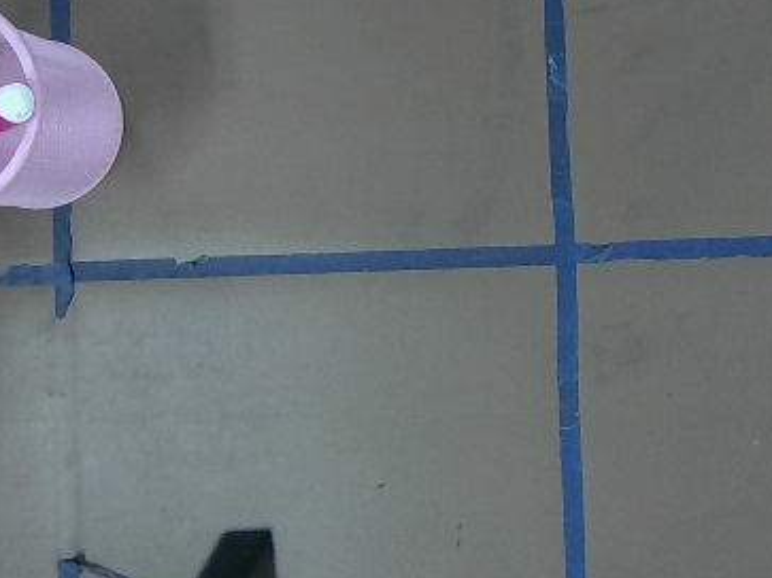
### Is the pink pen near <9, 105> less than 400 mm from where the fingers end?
Yes

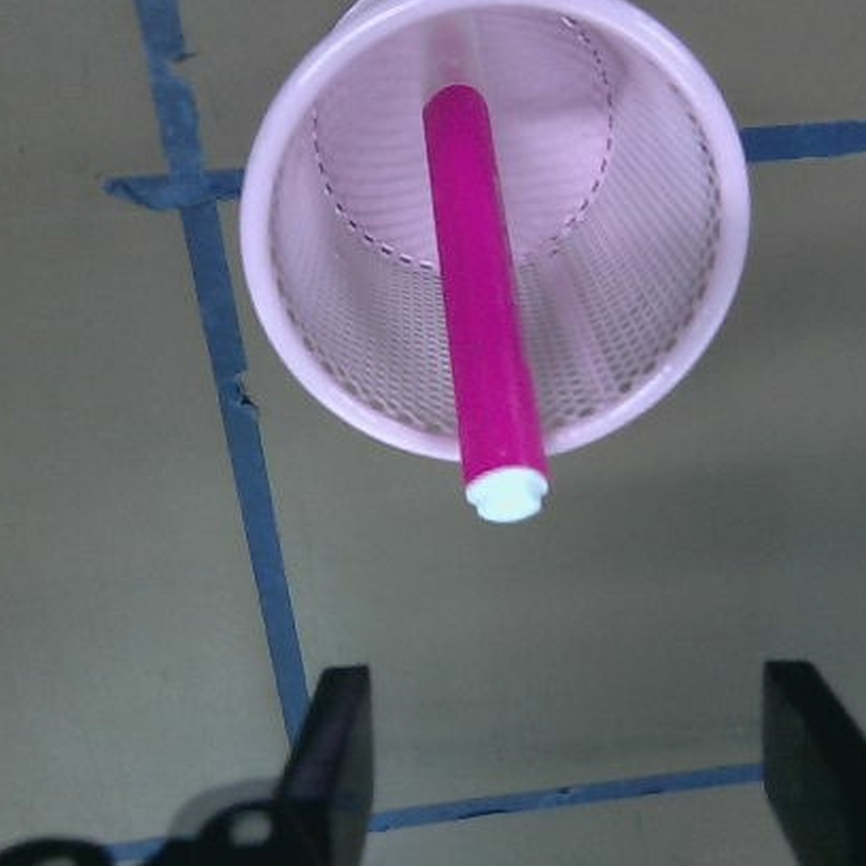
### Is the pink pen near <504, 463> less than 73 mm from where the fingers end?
Yes

